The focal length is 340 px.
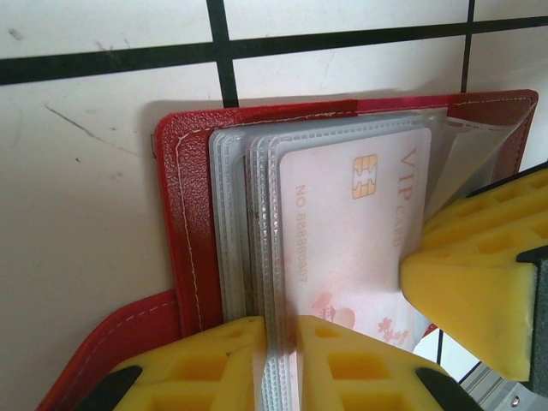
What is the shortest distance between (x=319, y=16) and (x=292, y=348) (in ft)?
0.29

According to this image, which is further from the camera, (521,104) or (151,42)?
(521,104)

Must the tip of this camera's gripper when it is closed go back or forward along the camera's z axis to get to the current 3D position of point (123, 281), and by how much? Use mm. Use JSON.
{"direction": "back", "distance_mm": 19}

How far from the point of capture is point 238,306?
8.7 cm

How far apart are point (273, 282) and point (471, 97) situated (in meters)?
0.10

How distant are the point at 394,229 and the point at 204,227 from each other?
0.196 feet

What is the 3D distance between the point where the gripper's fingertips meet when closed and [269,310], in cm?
1.0

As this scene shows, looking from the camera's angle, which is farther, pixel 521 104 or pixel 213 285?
pixel 521 104

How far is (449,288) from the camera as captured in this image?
0.312 ft

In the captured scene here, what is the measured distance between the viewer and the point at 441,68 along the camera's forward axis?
4.66 inches

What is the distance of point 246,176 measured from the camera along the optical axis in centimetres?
7.6

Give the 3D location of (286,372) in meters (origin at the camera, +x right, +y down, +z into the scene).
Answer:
(0.004, 0.046, 0.095)

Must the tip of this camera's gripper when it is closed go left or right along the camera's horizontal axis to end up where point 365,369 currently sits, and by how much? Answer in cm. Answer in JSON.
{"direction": "right", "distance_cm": 1.8}

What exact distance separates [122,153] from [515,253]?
9.4 centimetres

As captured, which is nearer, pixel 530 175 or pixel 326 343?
pixel 326 343

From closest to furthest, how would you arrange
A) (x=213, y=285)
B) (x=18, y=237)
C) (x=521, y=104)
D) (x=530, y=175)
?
(x=18, y=237) < (x=213, y=285) < (x=530, y=175) < (x=521, y=104)

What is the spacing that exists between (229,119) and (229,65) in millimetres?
12

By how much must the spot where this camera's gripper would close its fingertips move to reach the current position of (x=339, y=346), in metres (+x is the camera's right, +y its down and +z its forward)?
(0.013, -0.005, -0.022)

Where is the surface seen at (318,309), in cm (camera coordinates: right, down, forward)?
(1.3, 2.9, 9.5)

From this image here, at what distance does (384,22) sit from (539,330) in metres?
0.09

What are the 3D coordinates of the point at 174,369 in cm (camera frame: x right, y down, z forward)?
(-1.9, 3.2, 6.6)

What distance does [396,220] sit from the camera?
10.4 cm

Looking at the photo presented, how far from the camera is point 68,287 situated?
0.226 feet

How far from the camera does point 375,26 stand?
96 millimetres

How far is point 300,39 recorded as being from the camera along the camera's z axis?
84 mm

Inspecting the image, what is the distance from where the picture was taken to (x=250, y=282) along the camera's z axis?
0.09 m

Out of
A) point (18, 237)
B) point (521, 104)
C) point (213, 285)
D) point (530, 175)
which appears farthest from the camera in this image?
point (521, 104)
